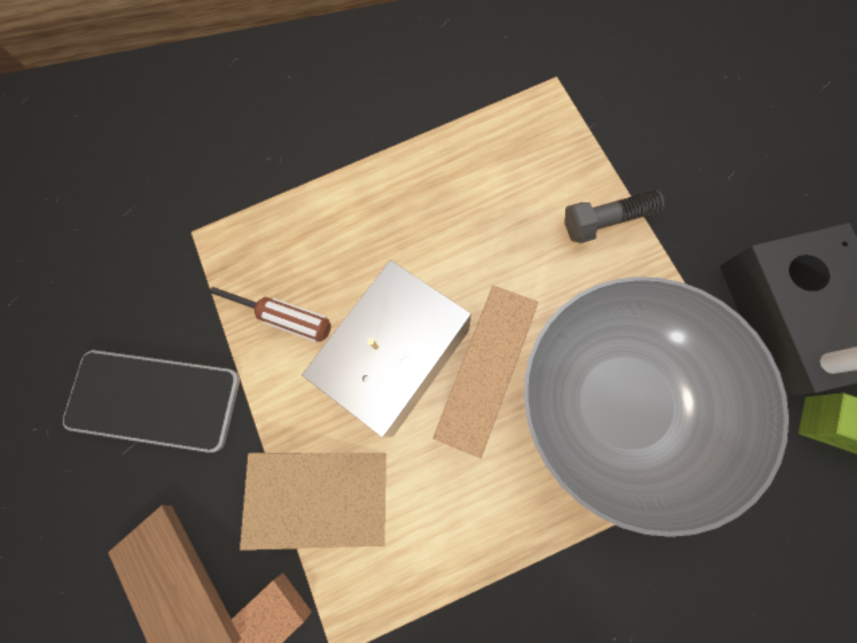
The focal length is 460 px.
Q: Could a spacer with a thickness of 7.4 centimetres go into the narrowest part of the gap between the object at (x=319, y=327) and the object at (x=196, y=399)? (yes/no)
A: No
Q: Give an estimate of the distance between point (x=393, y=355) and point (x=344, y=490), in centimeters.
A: 12.0 centimetres
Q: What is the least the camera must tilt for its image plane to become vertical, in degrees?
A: 76 deg
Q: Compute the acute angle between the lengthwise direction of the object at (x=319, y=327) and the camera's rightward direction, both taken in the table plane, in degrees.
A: 20 deg
